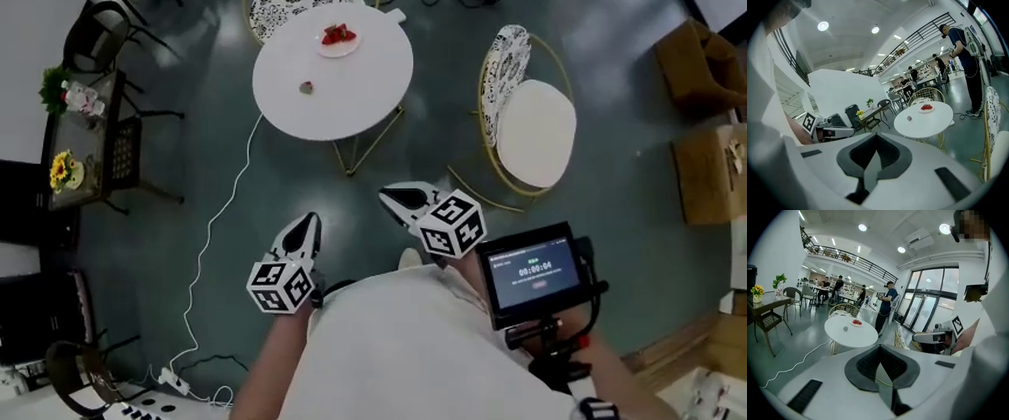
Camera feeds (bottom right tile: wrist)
Comparing how far the plate at <856, 322> and the spot at <882, 333> are from the camera, the farther is the spot at <882, 333>.
Comparing how far the spot at <935, 312> and the spot at <845, 317> are from the camera, the farther is the spot at <935, 312>.
Comparing how far the spot at <935, 316> and the spot at <889, 297> are from the camera, the farther is the spot at <935, 316>.
